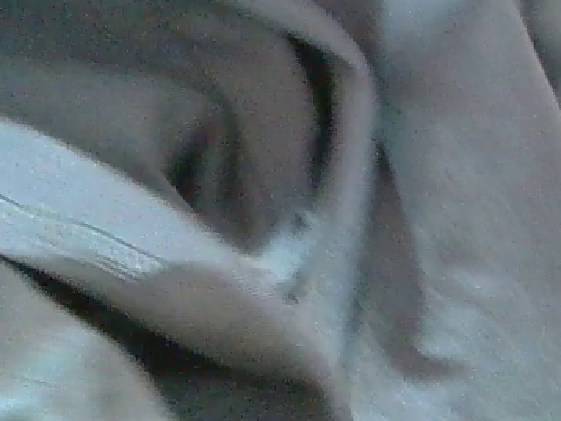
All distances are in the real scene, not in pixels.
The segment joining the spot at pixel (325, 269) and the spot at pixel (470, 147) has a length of 47 millimetres.
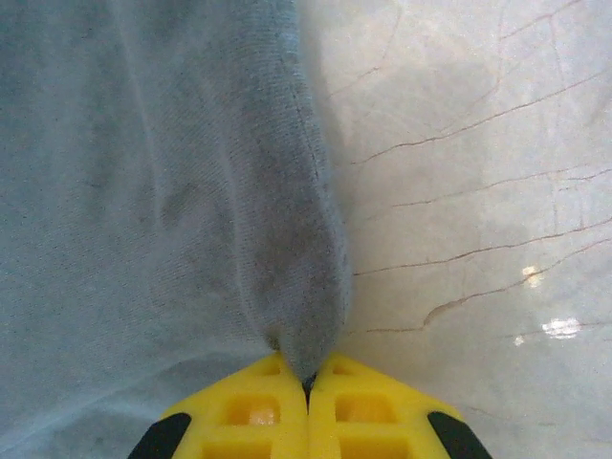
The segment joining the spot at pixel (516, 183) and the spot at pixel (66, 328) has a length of 128 millimetres.
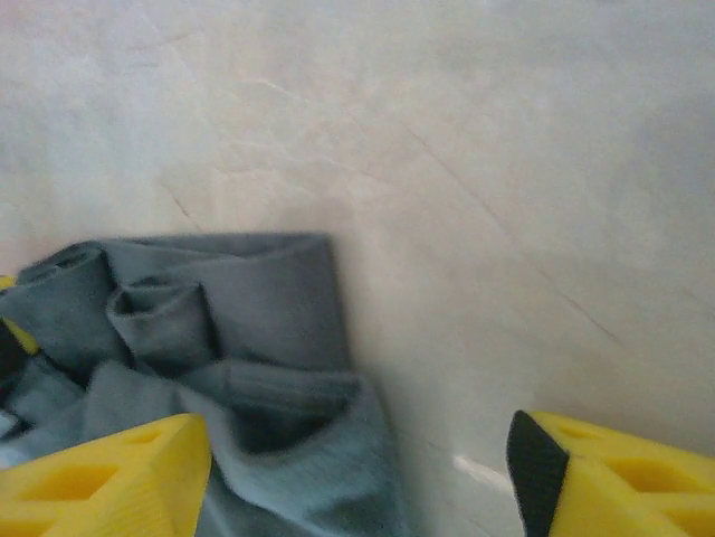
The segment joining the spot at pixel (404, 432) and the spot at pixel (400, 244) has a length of 52 millimetres.
